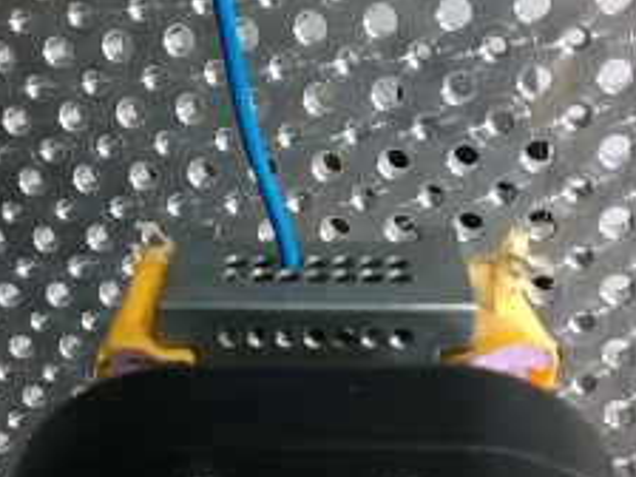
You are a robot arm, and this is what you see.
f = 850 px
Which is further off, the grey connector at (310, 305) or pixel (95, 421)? the grey connector at (310, 305)
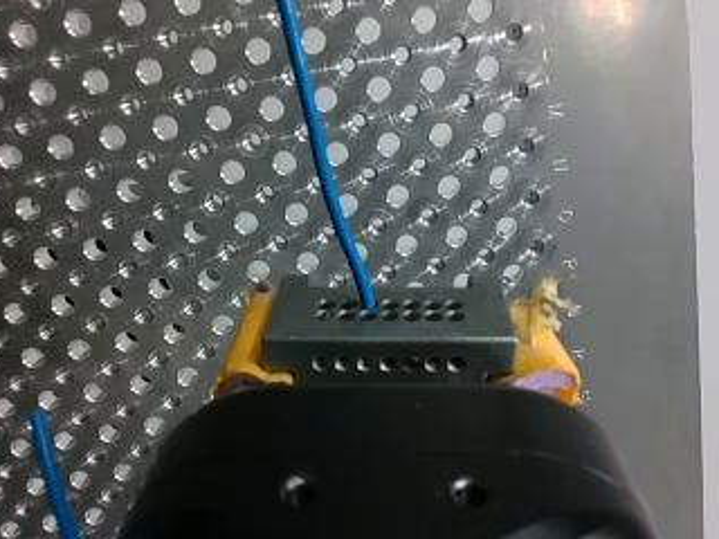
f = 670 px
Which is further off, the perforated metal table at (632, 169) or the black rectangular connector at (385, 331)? the perforated metal table
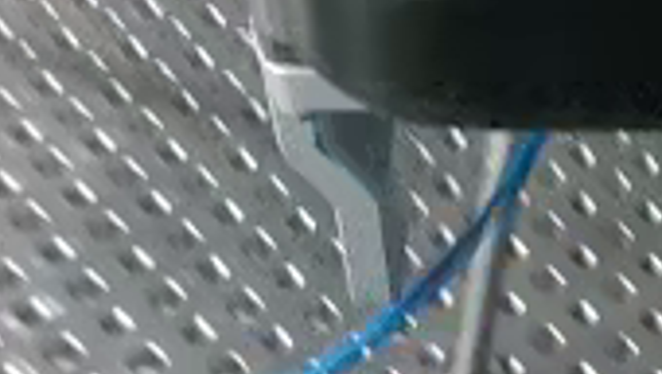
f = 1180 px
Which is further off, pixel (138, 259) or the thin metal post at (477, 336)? pixel (138, 259)
